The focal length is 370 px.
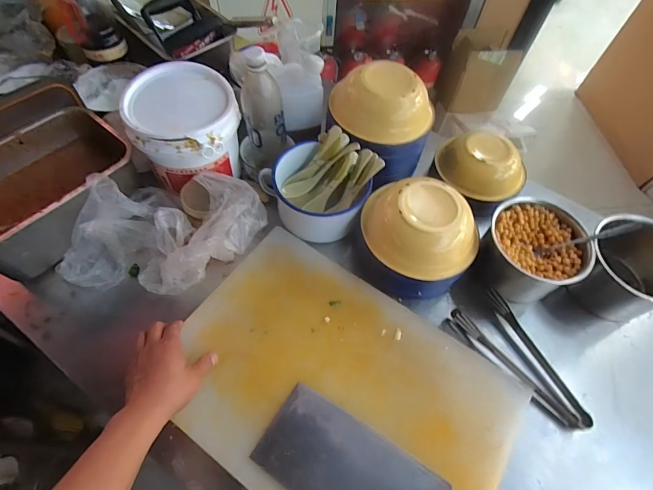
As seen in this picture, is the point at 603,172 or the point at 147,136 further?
the point at 603,172

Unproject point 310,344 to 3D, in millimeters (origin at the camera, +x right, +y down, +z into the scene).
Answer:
(-25, 149, 551)

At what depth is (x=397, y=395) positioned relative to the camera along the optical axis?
532 millimetres

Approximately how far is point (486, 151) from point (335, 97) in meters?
0.296

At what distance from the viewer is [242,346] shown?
1.774 ft

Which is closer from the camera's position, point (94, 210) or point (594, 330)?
point (94, 210)

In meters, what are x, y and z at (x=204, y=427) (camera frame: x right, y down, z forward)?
(-0.161, 0.242, 0.486)

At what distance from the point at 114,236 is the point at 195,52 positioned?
40.0 centimetres

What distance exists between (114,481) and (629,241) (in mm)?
817

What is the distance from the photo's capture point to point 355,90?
2.078 feet

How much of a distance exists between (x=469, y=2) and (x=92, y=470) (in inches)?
73.47

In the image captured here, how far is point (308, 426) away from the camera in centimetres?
48.4

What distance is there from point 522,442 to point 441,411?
0.125 metres

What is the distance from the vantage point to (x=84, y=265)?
0.587 m

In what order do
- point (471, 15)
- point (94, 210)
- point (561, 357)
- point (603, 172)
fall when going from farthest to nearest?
point (603, 172), point (471, 15), point (561, 357), point (94, 210)

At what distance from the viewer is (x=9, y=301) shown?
1.799 feet

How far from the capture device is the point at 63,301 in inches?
22.25

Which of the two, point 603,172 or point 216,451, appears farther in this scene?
point 603,172

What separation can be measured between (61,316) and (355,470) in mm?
481

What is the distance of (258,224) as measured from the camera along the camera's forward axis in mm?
611

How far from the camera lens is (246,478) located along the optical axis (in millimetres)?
462

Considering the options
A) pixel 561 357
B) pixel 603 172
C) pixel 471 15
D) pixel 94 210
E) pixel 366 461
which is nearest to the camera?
pixel 366 461

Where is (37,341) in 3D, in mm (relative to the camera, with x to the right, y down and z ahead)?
(-427, 143, 541)
